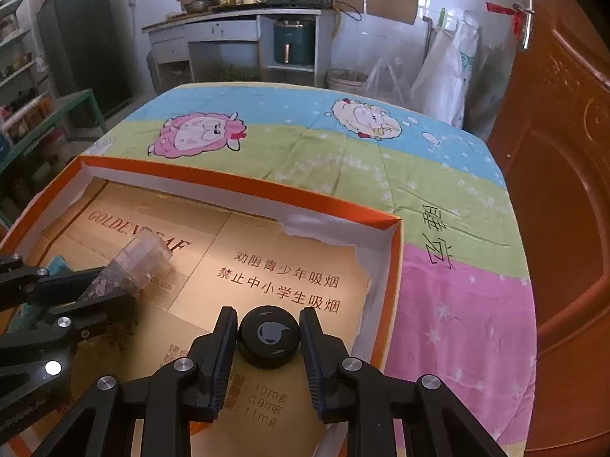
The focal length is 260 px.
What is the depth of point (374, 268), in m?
0.14
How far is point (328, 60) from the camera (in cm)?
134.8
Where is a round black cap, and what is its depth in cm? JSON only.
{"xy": [269, 334], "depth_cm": 11.6}
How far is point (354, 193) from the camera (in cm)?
19.7
